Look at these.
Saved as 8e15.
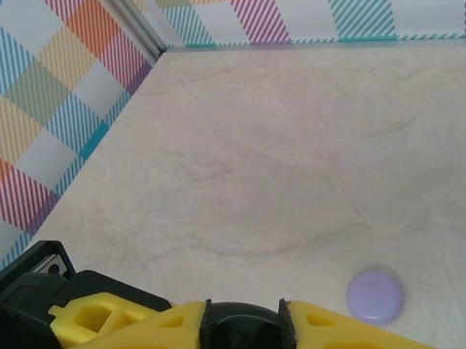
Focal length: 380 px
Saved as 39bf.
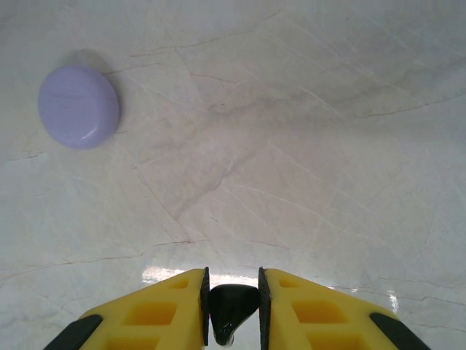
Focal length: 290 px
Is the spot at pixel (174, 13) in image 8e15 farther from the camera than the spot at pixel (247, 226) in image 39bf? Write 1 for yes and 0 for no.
1

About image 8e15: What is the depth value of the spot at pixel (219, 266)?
Approx. 456 millimeters

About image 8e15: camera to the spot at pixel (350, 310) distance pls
Approx. 347 millimeters

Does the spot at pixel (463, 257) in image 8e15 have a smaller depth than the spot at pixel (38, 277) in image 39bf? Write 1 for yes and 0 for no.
0

